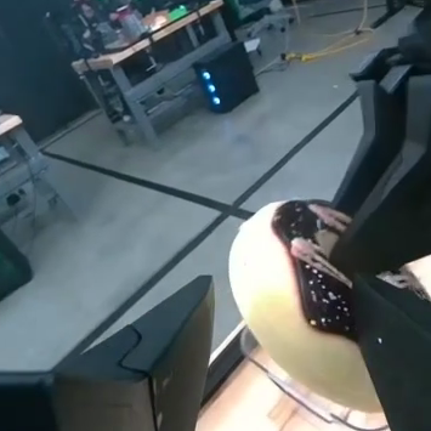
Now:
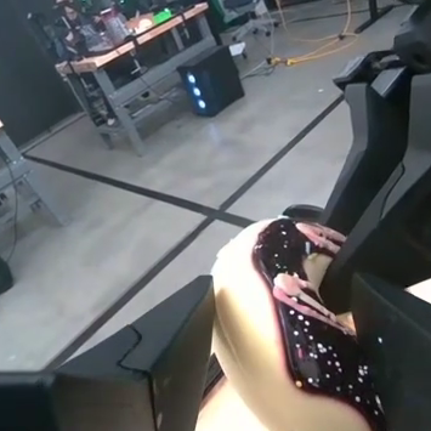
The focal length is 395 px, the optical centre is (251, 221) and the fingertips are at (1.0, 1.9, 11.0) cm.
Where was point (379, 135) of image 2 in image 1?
[384, 128]
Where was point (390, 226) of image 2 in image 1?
[388, 209]
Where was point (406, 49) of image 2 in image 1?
[408, 49]
